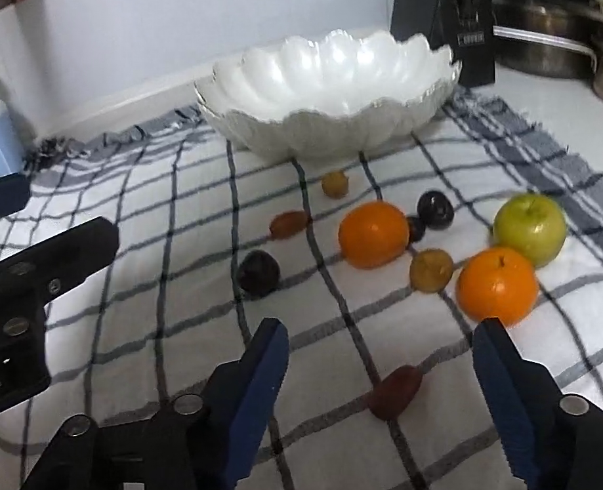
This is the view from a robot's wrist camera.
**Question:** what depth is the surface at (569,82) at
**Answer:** Around 18 inches

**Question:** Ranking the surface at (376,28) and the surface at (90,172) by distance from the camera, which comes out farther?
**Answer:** The surface at (376,28)

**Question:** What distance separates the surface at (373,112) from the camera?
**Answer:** Around 12 inches

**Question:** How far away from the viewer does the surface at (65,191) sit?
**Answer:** Around 17 inches

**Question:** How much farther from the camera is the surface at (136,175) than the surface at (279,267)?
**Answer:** Around 6 inches

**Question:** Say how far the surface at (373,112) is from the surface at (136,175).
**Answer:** Around 11 inches

